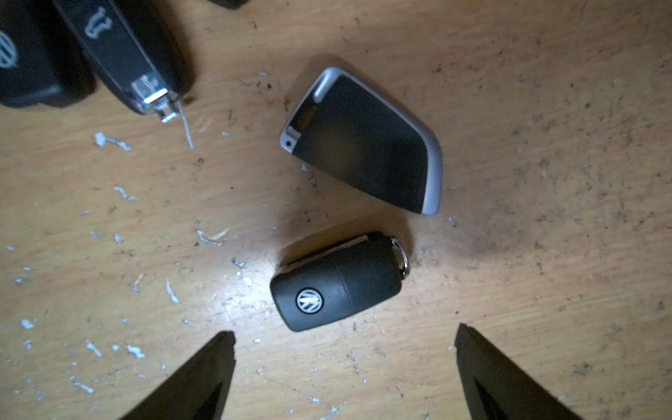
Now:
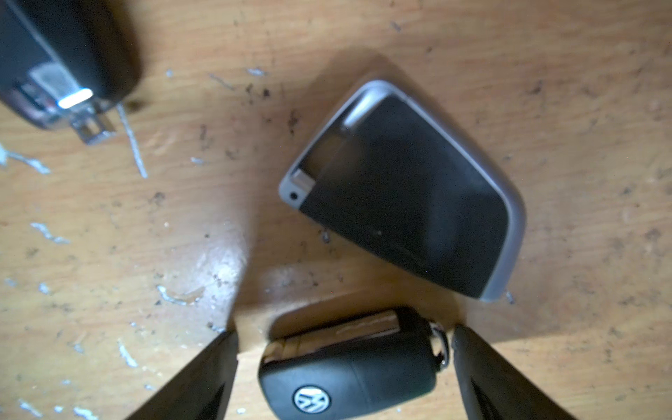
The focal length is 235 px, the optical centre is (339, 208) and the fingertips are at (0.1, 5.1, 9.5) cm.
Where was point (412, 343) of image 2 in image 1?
[378, 250]
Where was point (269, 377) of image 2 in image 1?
[278, 285]
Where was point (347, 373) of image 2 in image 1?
[333, 275]
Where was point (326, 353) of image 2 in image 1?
[318, 262]
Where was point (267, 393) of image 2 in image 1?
[277, 300]
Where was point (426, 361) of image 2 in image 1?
[390, 263]
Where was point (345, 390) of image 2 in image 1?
[333, 289]
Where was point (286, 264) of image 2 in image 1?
[287, 205]
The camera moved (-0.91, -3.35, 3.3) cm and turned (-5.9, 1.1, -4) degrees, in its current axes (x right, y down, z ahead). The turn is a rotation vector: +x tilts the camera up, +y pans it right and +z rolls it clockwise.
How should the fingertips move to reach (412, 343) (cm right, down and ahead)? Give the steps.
In image 1: (378, 250)
Lens distortion: small
With the camera's turn undone = (378, 250) rotated by (5.9, -1.1, 4) degrees = (371, 228)
Disparity in y = 228 − 343 = -115 px
Pixels from centre = 228 − 208 = 20 px
Depth = (focal length × move down − pixels from centre × move ahead) / disparity = (235 × (-3.35) − 20 × 3.3) / (-115) = (-787.25 − 66) / (-115) = -853.25 / (-115) = 7.4 cm
Right of the camera ≈ 2.3 cm
Down from the camera ≈ 4.0 cm
Offset = (right, down, depth) − fingertips = (2.3, 4.0, 7.4) − (0.1, 5.1, 9.5) = (2.2, -1.1, -2.1) cm
Between the fingers? no
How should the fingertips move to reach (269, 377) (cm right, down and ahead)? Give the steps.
In image 1: (278, 285)
Lens distortion: small
With the camera's turn undone = (278, 285) rotated by (5.9, -1.1, 4) degrees = (271, 255)
Disparity in y = 255 − 377 = -122 px
Pixels from centre = 255 − 208 = 47 px
Depth = (focal length × move down − pixels from centre × move ahead) / disparity = (235 × (-3.35) − 47 × 3.3) / (-122) = (-787.25 − 155.1) / (-122) = -942.35 / (-122) = 7.7 cm
Right of the camera ≈ -2.3 cm
Down from the camera ≈ 5.2 cm
Offset = (right, down, depth) − fingertips = (-2.3, 5.2, 7.7) − (0.1, 5.1, 9.5) = (-2.4, 0.1, -1.8) cm
Between the fingers? maybe
